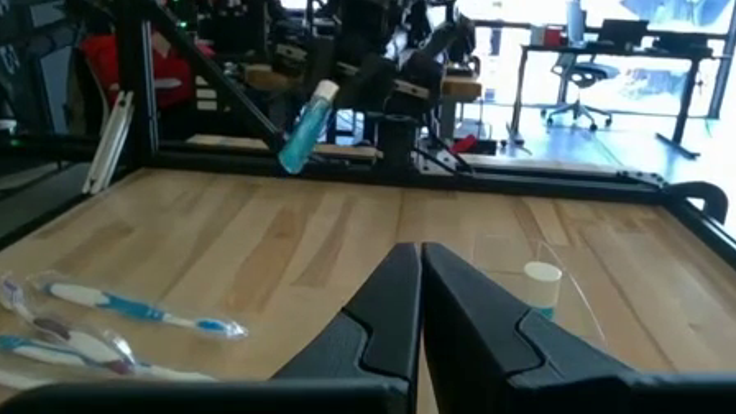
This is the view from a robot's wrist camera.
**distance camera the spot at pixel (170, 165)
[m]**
about 0.766 meters

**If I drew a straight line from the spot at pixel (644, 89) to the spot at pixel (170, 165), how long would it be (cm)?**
about 395.4 centimeters

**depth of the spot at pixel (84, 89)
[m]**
about 2.202 meters

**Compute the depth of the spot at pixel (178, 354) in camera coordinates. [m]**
about 0.386 meters

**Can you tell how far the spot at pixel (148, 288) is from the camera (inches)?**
about 18.4 inches

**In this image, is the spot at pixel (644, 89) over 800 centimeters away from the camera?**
nope

